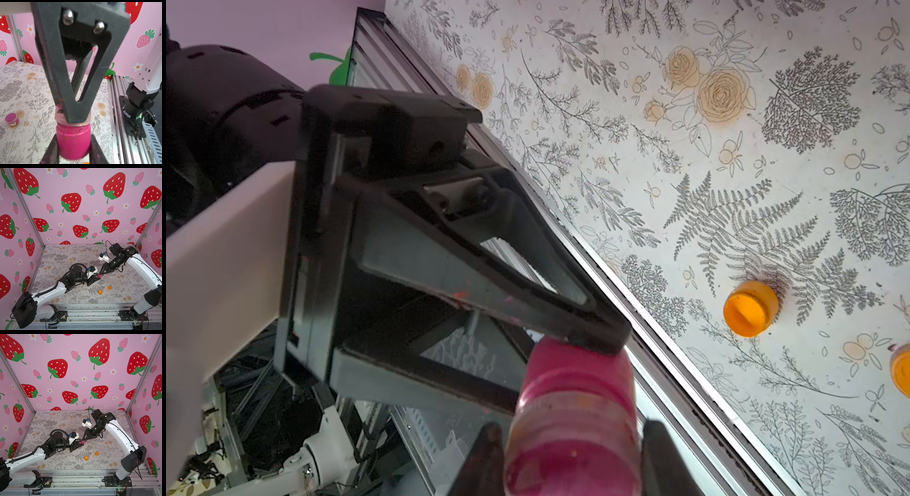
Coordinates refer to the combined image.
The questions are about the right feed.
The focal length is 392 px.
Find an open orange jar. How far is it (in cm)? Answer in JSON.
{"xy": [750, 307], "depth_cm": 28.5}
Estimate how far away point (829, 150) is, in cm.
26.6
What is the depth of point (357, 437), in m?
0.916
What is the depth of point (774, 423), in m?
0.317
